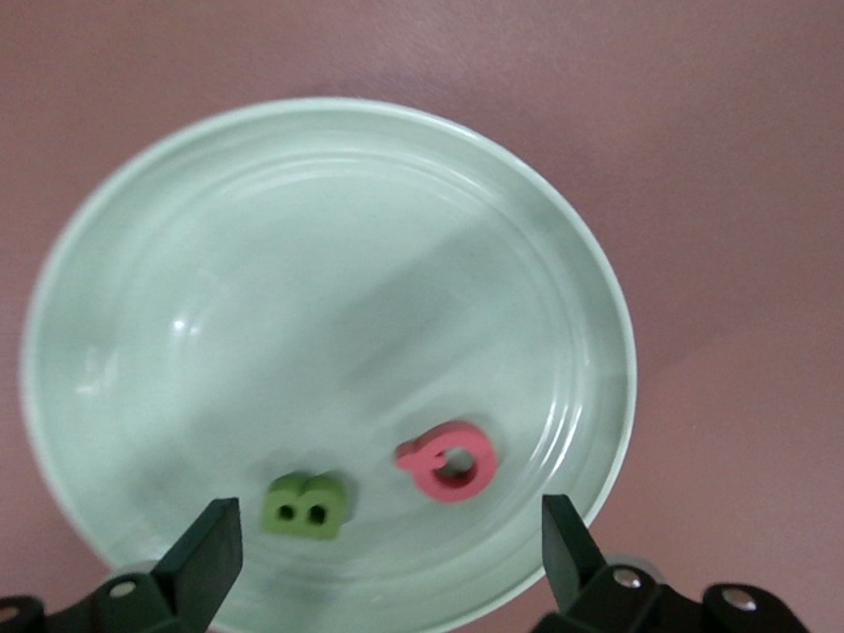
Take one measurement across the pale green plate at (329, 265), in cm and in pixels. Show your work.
Actual span ≈ 19.4 cm
Edge pixels: (21, 365), (636, 365)
Apparent span = 636 − 21 = 615 px
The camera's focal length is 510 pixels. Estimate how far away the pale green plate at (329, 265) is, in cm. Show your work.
Depth = focal length × actual span ÷ apparent span = 510 × 19.4 ÷ 615 = 16.1 cm
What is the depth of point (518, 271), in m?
0.18
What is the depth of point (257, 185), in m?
0.16
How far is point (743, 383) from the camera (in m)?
0.20
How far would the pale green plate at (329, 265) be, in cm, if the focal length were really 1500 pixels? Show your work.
Depth = focal length × actual span ÷ apparent span = 1500 × 19.4 ÷ 615 = 47.3 cm
